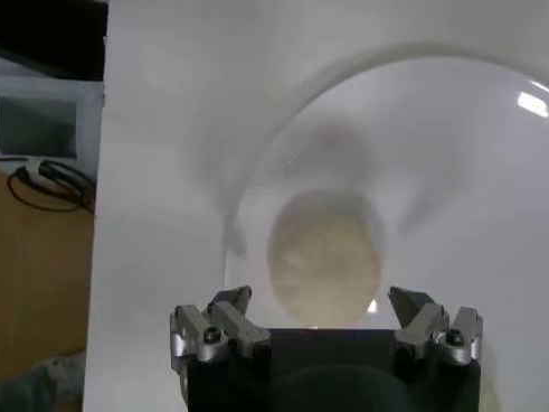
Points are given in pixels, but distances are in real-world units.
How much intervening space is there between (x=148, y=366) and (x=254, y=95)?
226mm

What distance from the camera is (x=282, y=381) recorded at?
5.18 inches

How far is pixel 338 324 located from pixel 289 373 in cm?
15.0

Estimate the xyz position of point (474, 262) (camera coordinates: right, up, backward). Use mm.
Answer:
(158, -45, -276)

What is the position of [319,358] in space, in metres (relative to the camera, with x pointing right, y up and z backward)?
(0.018, -0.061, -0.144)

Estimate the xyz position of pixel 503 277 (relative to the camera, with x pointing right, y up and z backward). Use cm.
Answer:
(18.2, -5.6, -27.5)

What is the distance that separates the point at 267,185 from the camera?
0.27 metres

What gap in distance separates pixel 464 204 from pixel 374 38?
0.491 feet

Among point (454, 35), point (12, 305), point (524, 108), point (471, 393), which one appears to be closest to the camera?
point (471, 393)

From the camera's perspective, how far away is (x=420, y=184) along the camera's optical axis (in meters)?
0.28

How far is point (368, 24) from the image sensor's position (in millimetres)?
286

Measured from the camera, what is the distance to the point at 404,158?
0.905 ft

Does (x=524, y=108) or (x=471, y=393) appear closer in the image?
(x=471, y=393)

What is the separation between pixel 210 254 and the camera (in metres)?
0.29

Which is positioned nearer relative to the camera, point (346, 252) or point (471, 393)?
point (471, 393)

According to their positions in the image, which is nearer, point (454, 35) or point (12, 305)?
point (454, 35)

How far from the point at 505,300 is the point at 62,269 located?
1073 millimetres

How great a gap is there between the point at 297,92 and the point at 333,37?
53 millimetres

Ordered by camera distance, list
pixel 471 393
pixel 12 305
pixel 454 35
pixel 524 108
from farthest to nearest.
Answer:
1. pixel 12 305
2. pixel 454 35
3. pixel 524 108
4. pixel 471 393

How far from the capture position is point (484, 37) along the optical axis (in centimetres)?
28.0

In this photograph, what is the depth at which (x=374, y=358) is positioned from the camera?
5.65 inches

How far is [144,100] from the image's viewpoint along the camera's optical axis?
295 mm

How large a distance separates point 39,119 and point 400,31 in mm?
809
